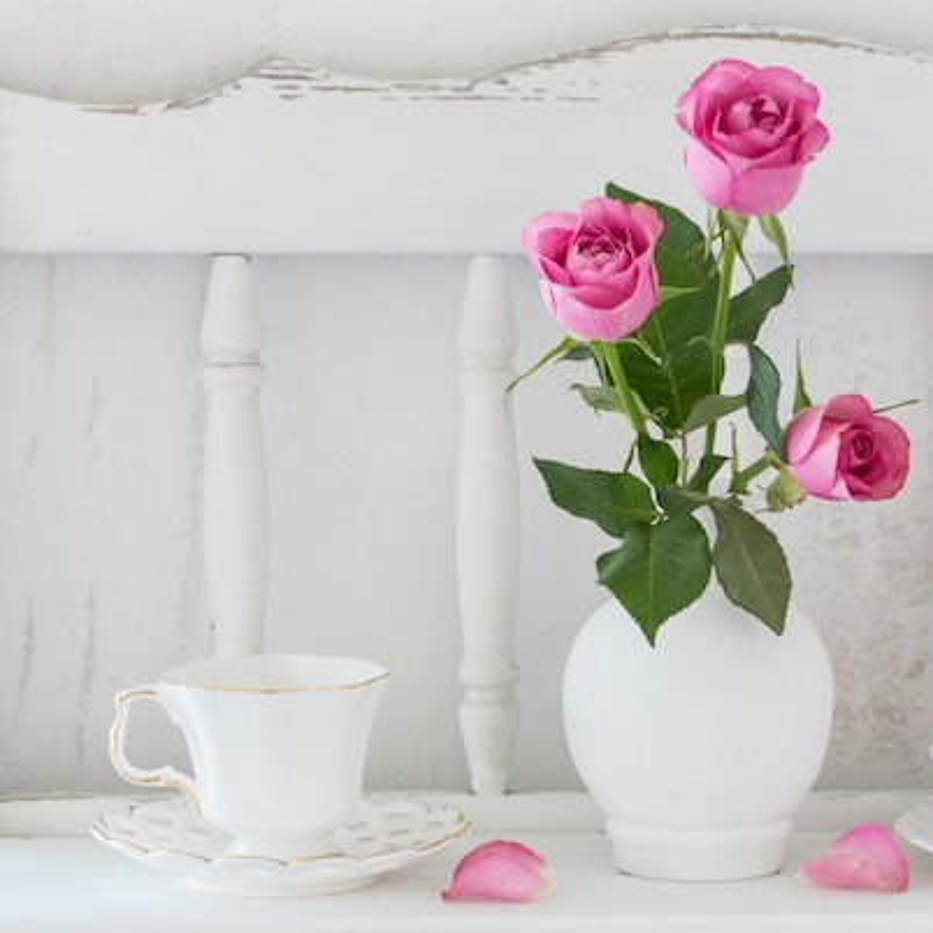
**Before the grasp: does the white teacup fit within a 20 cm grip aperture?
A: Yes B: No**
A

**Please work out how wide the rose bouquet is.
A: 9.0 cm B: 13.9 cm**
B

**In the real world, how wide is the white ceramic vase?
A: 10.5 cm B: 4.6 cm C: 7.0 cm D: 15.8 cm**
A

